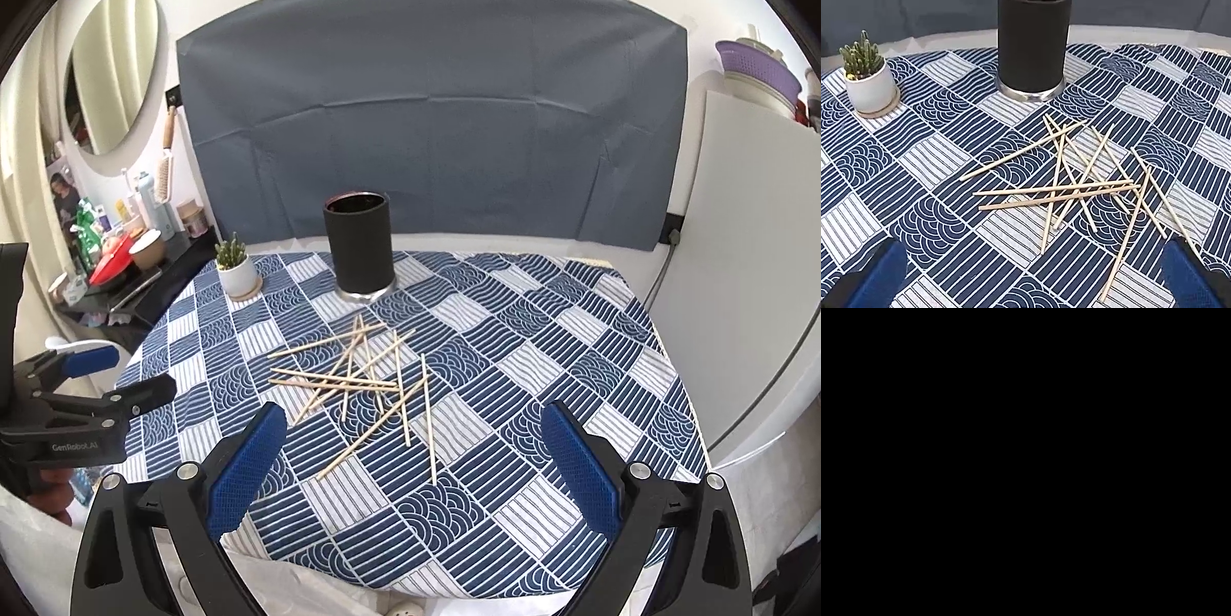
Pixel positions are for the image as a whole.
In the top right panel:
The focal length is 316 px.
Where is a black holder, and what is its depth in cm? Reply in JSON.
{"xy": [1034, 38], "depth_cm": 41.5}
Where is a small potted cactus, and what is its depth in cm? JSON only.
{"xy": [866, 75], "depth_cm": 41.4}
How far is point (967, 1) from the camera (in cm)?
57.2
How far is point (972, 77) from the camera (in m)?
0.524
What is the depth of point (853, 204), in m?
0.349
